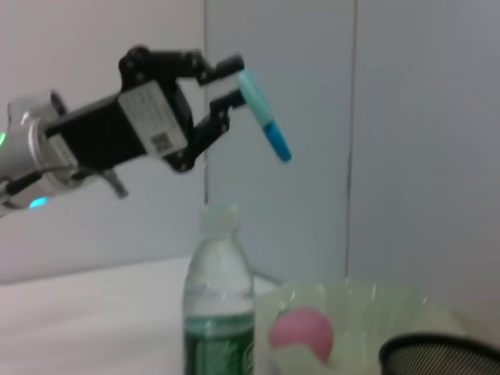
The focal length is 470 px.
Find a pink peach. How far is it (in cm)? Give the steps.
Pixel: (304, 332)
Edge pixels: (275, 322), (333, 338)
Size in pixels = sqrt((333 - 275)**2 + (338 - 322)**2) = 60 px
Actual size ~ 5.9 cm
Depth = focal length * actual size / size in pixels = 470 * 5.9 / 60 = 46.2 cm
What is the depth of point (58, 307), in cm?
65.5
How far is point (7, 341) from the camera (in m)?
0.55
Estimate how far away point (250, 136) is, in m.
0.79
